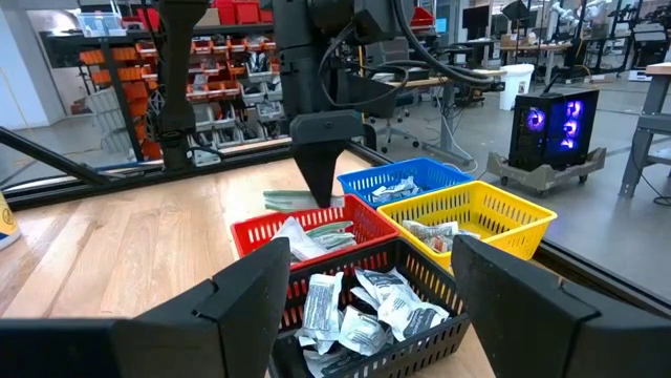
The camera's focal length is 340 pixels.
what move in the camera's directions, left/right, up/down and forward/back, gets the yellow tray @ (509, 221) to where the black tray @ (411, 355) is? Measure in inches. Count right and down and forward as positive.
-5.7, 3.2, -5.8

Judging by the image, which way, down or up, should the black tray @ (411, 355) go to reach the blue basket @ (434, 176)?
up

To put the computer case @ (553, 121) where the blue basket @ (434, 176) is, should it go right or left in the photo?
left

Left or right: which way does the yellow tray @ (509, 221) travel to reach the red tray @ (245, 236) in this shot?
left

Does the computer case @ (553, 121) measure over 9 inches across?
yes

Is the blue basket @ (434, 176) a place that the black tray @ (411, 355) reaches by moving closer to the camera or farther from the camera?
farther

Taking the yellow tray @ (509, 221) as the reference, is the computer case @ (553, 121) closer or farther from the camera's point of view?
farther

